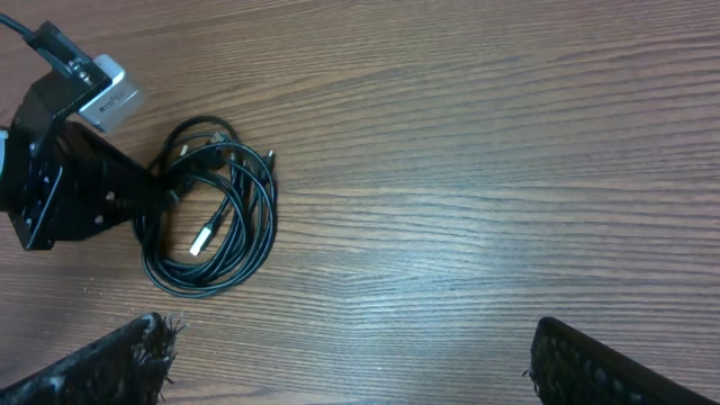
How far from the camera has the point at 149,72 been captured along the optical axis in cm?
41.6

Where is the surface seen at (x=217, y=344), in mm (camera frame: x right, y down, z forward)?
(-116, 120, 303)

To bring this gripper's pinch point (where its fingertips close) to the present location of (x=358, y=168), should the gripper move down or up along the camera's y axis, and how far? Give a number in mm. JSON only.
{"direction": "up", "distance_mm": 64}

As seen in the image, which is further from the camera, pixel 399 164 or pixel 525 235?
pixel 399 164

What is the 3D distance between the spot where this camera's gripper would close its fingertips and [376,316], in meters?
0.195

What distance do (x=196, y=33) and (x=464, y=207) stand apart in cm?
35.9

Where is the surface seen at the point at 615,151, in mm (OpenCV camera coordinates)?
(199, -38, 278)

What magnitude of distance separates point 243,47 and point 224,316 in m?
0.279

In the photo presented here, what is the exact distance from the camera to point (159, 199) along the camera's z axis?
32.8 cm

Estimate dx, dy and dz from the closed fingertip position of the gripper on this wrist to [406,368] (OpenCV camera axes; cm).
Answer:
(3.7, 8.8, 17.1)

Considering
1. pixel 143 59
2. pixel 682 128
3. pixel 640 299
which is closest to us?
pixel 640 299

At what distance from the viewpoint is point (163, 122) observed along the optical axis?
388mm

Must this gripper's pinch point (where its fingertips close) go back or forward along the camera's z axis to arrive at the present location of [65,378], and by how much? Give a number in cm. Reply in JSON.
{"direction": "back", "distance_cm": 3.2}

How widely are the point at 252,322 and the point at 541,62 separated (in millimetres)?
331

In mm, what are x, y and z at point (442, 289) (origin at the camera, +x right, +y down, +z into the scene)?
(65, 67, 277)

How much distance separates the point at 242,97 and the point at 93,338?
0.266 m

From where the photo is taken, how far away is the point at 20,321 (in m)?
0.353

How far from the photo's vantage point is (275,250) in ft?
1.038

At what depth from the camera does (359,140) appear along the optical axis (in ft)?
1.082

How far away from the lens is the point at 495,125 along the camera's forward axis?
0.306 meters

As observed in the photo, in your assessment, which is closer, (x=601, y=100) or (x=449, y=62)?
(x=601, y=100)

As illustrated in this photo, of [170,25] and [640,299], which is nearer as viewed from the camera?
[640,299]

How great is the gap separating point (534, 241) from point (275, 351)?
21.9 centimetres

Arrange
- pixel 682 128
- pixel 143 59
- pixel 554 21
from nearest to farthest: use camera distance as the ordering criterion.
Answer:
pixel 682 128
pixel 554 21
pixel 143 59

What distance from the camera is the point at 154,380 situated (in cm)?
8.9

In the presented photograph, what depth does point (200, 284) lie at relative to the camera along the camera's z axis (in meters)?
0.319

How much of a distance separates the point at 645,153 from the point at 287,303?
301 millimetres
